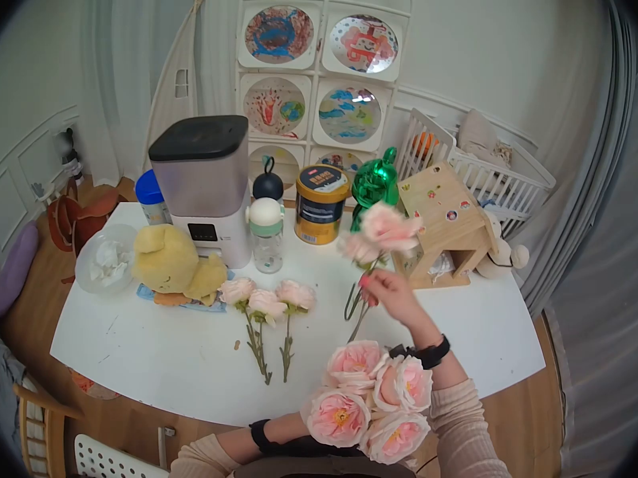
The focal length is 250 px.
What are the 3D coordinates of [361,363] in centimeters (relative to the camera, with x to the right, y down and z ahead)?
(5.2, 15.3, 27.2)

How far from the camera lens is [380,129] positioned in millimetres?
1474

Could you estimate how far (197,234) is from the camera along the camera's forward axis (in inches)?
19.04

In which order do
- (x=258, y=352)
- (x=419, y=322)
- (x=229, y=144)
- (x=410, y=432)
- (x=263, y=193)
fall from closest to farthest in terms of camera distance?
(x=410, y=432) → (x=419, y=322) → (x=229, y=144) → (x=258, y=352) → (x=263, y=193)

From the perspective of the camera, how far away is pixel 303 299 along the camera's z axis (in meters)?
0.485

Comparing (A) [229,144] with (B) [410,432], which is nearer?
(B) [410,432]

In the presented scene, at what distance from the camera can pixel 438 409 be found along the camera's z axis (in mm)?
293

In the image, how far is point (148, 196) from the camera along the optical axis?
1.510 ft

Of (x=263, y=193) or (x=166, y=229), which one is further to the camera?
(x=263, y=193)

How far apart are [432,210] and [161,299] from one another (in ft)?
2.120

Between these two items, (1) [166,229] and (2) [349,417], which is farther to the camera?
(1) [166,229]

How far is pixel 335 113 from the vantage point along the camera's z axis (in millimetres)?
1418

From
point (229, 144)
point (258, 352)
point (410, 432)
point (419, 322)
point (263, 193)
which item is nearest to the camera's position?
point (410, 432)

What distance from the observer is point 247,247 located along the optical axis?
0.559 meters

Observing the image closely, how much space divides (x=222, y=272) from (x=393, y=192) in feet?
1.375

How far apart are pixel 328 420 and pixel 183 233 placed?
406mm

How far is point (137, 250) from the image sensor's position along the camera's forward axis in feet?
1.146

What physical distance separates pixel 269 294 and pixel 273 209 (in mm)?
168

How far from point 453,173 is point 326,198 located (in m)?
0.322

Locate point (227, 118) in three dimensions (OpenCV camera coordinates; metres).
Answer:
(-0.183, -0.240, 0.426)

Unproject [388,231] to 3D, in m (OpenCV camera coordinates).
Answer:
(0.088, -0.009, 0.303)

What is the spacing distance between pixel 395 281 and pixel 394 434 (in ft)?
0.722

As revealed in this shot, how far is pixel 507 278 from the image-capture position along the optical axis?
61.1 centimetres
